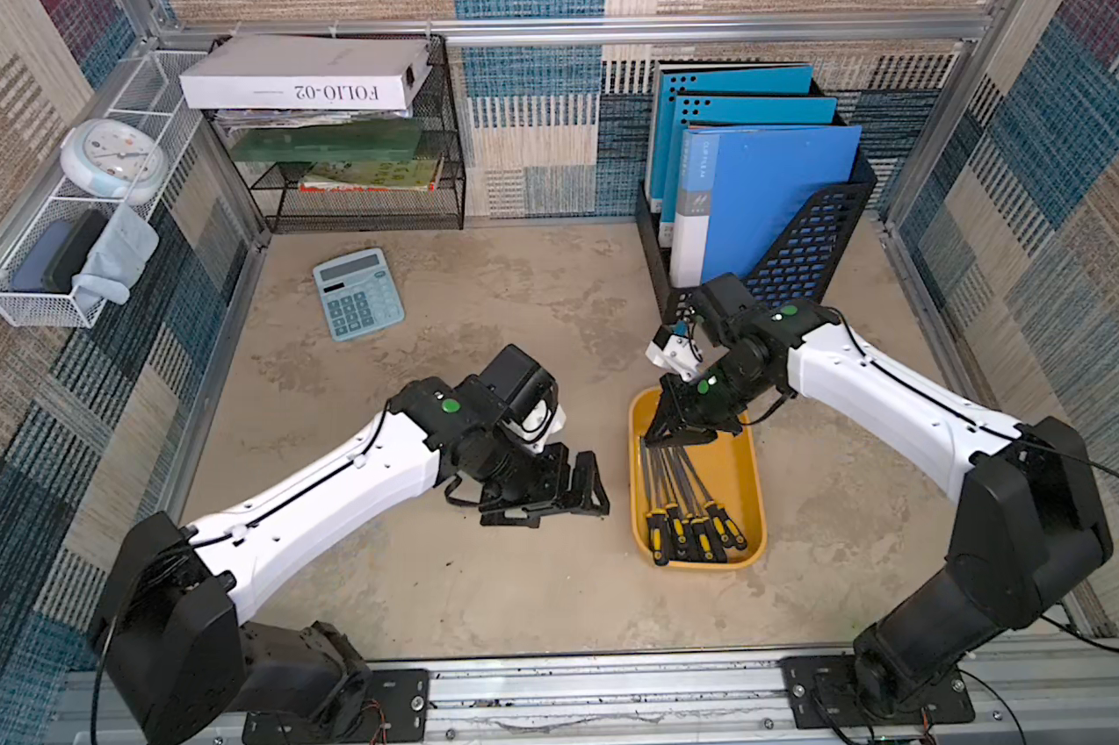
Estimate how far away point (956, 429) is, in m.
0.489
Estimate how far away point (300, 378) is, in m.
1.025
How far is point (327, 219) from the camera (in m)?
1.245
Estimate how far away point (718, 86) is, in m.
1.006
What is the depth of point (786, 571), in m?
0.848
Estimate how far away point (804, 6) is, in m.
0.960
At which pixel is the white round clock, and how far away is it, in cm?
(115, 159), 76.3 cm
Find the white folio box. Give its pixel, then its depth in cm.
(332, 69), 83.9 cm
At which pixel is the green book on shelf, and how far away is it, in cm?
(376, 140), 105.6 cm
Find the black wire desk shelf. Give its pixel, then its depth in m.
(342, 133), 1.021 m
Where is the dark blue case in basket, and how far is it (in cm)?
(59, 248), 66.5 cm
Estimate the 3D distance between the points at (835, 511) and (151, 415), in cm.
95.4
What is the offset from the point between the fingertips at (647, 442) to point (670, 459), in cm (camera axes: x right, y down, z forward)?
4.8, 5.0, 11.2
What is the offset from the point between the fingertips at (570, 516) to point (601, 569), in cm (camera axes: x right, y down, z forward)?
4.1, 9.5, 8.3
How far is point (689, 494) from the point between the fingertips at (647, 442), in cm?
13.9
